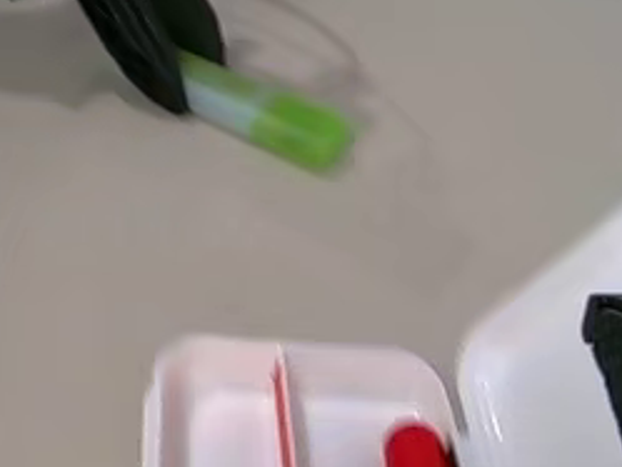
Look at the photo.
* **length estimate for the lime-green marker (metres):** 0.07
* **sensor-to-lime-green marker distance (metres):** 0.39
